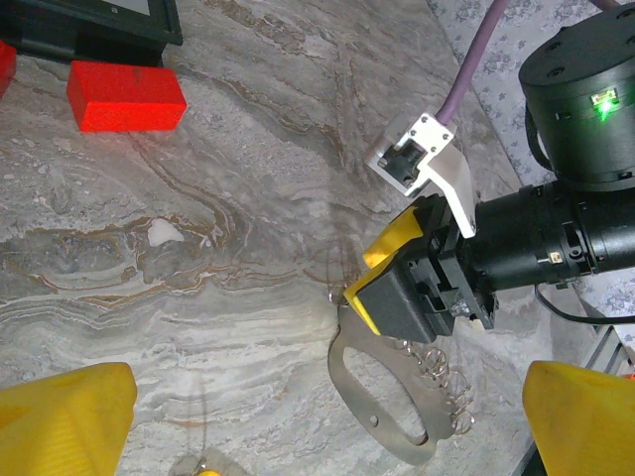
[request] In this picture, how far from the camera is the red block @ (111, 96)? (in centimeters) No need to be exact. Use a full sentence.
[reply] The red block @ (111, 96) lies at roughly 22 cm from the camera.
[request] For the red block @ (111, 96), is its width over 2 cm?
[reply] yes
